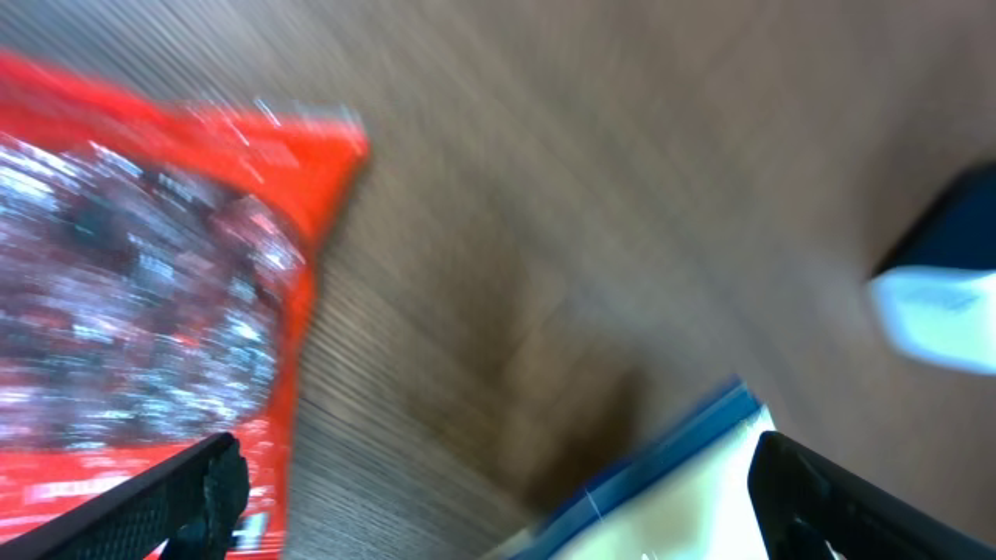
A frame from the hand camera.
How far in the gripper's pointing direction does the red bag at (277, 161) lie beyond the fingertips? Around 62 mm forward.
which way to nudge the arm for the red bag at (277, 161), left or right The answer is left.
